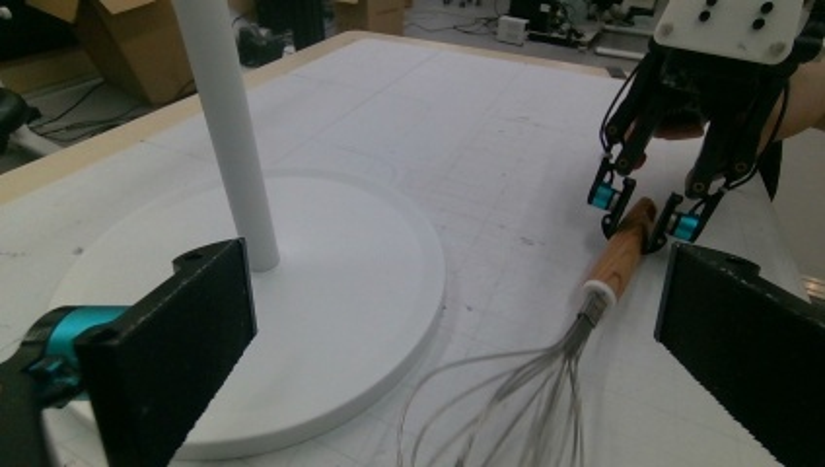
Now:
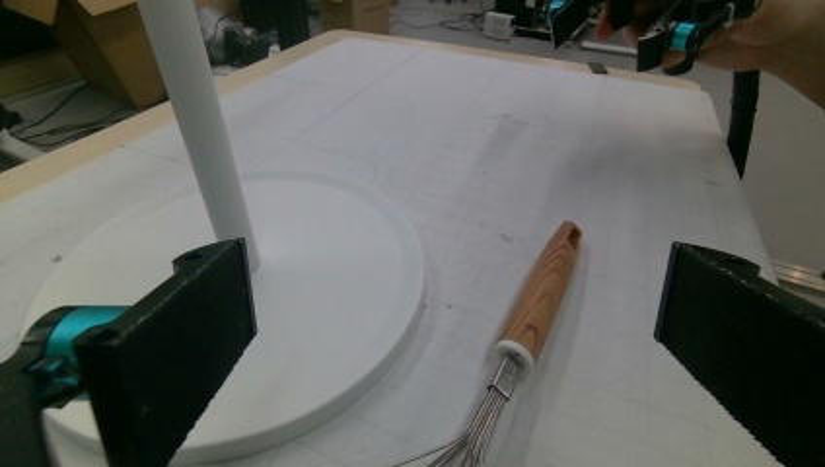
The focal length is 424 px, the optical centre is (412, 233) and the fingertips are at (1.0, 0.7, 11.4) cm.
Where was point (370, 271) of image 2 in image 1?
[389, 271]
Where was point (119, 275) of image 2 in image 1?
[140, 268]
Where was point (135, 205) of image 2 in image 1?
[155, 199]
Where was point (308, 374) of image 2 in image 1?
[324, 374]
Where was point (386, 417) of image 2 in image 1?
[406, 418]
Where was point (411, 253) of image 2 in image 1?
[431, 254]
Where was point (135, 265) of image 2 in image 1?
[156, 259]
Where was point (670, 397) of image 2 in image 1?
[699, 408]
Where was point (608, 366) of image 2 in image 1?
[633, 373]
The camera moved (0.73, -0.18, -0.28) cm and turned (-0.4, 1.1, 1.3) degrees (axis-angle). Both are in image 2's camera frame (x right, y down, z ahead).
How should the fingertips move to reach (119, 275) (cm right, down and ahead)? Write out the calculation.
In image 1: (140, 268)
Lens distortion: small
With the camera's turn undone = (140, 268) rotated by (0.4, -1.1, -1.3) degrees = (129, 272)
Parallax in x = 129 − 119 = 10 px
Pixels from centre = 129 − 412 = -283 px
Depth = (focal length × move right − pixels from centre × move ahead) / parallax = (424 × 0.73 − (-283) × (-0.28)) / 10 = (309.52 − 79.24) / 10 = 230.28 / 10 = 23.0 cm
Right of the camera ≈ -16.1 cm
Down from the camera ≈ 2.3 cm
From the fingertips = (right, down, depth) − fingertips = (-16.1, 2.3, 23.0) − (1.0, 0.7, 11.4) = (-17.1, 1.6, 11.6) cm
If I closed now, would that point be between the fingertips? no
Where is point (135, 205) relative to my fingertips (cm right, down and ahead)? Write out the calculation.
In image 1: (155, 199)
Lens distortion: small
With the camera's turn undone = (155, 199) rotated by (0.4, -1.1, -1.3) degrees = (143, 202)
Parallax in x = 143 − 135 = 8 px, too small to triangulate
Depth ≈ 28.2 cm
Right of the camera ≈ -18.7 cm
Down from the camera ≈ -1.9 cm
From the fingertips = (right, down, depth) − fingertips = (-18.7, -1.9, 28.2) − (1.0, 0.7, 11.4) = (-19.7, -2.6, 16.8) cm
If I closed now, would that point be between the fingertips? no
